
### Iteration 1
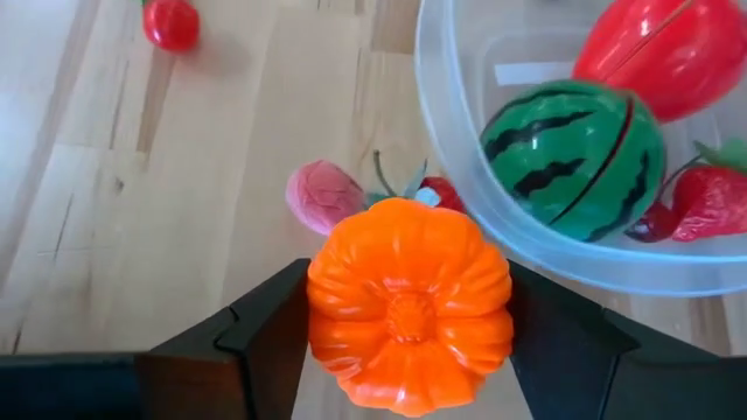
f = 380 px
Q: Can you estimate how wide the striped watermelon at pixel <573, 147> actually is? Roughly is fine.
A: The striped watermelon at pixel <573, 147> has a width of 55 mm.
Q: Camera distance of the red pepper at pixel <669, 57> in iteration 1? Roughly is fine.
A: The estimated depth of the red pepper at pixel <669, 57> in iteration 1 from the camera is 141 mm.

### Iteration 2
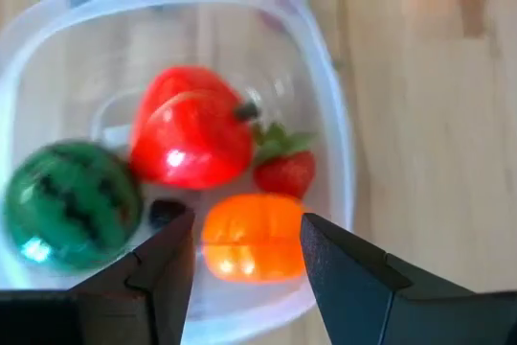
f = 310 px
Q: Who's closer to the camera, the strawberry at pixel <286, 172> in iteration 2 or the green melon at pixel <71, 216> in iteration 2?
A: Between the green melon at pixel <71, 216> in iteration 2 and the strawberry at pixel <286, 172> in iteration 2, the nearer to the camera turns out to be the green melon.
